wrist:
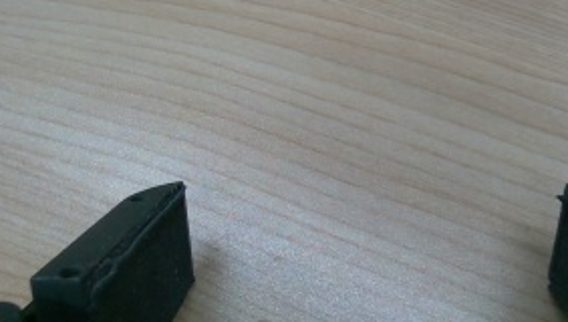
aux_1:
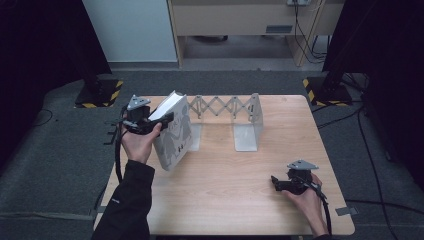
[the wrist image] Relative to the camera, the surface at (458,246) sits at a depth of 0.10 metres.
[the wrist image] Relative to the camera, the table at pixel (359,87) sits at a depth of 0.12 metres.
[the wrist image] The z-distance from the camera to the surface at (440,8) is 0.14 metres.
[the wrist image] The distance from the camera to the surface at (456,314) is 0.09 metres.
